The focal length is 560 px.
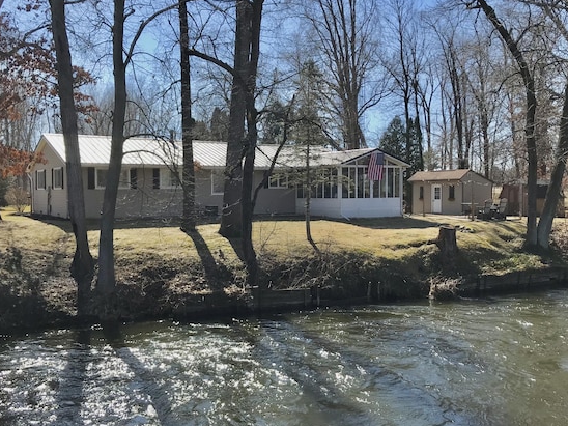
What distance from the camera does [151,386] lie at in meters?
8.70

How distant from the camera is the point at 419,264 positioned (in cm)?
1747

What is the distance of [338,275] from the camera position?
1606 cm

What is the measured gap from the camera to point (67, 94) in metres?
14.1

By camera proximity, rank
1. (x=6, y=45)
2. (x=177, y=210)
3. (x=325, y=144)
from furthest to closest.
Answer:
(x=177, y=210), (x=325, y=144), (x=6, y=45)

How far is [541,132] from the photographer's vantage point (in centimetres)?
2103

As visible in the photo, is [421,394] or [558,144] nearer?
[421,394]

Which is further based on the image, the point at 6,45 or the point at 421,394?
the point at 6,45

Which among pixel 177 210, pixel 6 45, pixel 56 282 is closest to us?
pixel 56 282

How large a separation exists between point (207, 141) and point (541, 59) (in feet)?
58.3

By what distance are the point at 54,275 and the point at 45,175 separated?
14025 mm

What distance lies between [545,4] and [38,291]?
15.6 metres

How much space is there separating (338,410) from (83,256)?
355 inches

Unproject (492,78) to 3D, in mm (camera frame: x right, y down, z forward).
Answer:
(7817, -5043, 20877)

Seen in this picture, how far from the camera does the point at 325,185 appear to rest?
85.2 feet

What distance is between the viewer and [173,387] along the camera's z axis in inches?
340

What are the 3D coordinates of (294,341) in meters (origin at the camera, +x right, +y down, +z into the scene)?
(0.22, 2.63, 11.44)

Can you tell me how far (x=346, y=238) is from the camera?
18814mm

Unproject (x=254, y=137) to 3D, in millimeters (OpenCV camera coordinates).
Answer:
(-840, -2155, 15917)

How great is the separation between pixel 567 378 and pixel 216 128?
17813 millimetres

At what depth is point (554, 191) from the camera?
20.9 m

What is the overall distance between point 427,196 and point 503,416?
29.1 meters
